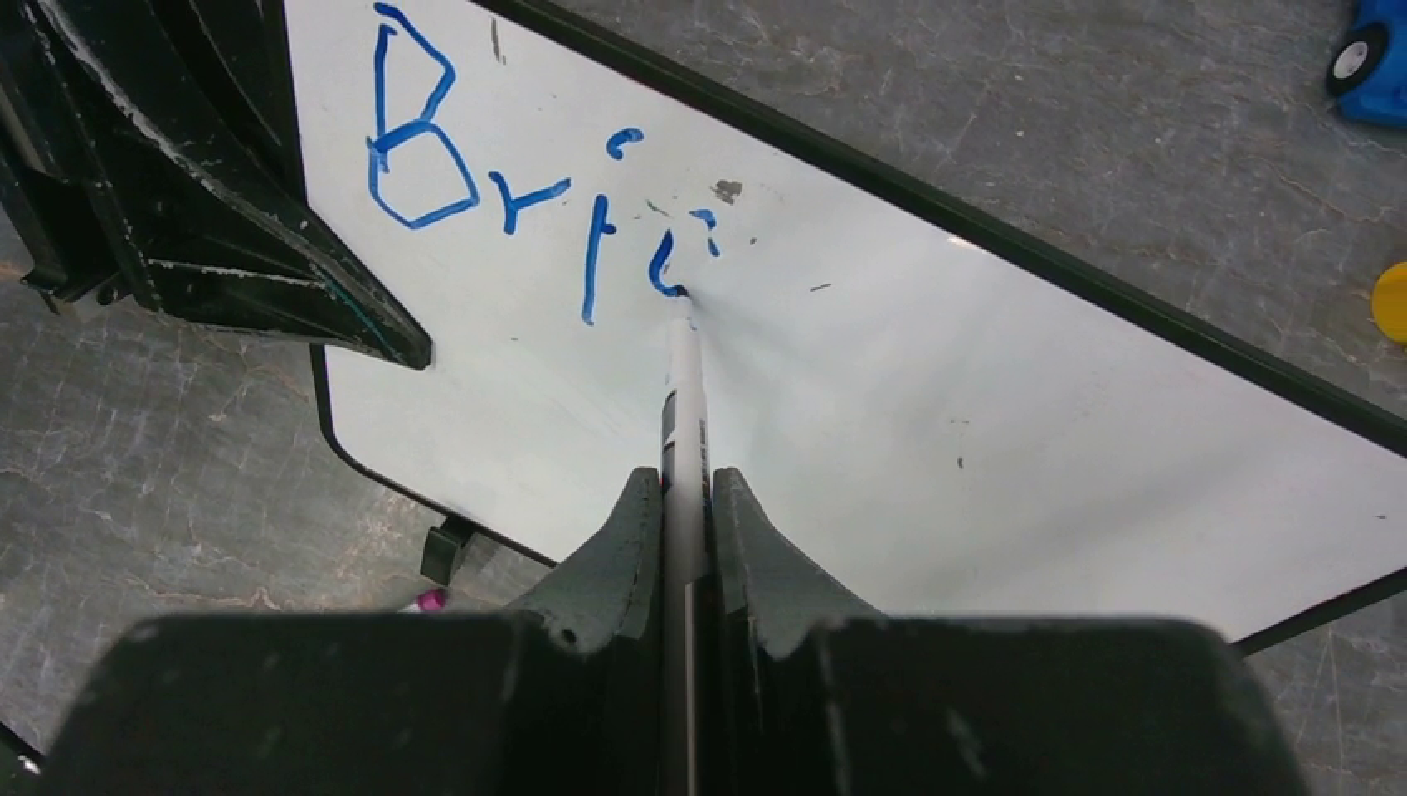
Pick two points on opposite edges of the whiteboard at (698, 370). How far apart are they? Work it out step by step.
Real size ≈ 28.7 cm
Edges: (305, 182), (1248, 633)
Apparent size = sqrt((1248 - 305)^2 + (633 - 182)^2) = 1045 px
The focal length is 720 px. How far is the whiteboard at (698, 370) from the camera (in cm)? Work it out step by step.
Depth = focal length * real size / apparent size = 720 * 28.7 / 1045 = 19.8 cm
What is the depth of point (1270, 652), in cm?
31.7
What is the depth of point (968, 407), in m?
0.17
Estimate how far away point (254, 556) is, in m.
0.31
